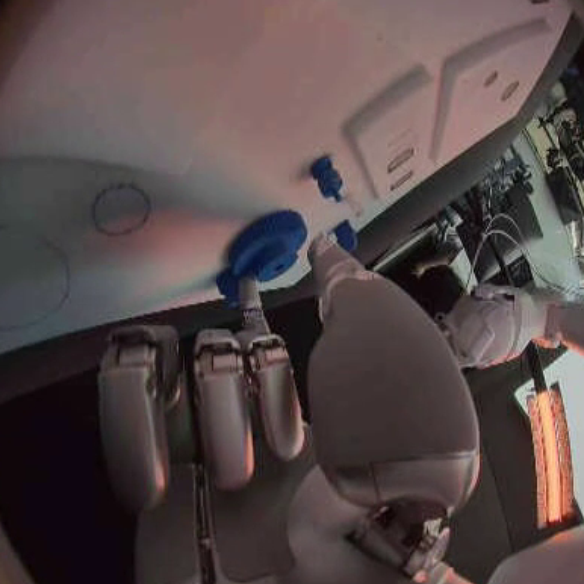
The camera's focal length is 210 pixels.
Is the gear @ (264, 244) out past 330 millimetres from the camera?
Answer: no
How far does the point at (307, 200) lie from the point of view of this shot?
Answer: roughly 139 millimetres
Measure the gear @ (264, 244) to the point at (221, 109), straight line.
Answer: roughly 79 millimetres
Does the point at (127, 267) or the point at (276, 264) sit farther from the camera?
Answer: the point at (276, 264)
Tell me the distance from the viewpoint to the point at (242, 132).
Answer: roughly 71 millimetres
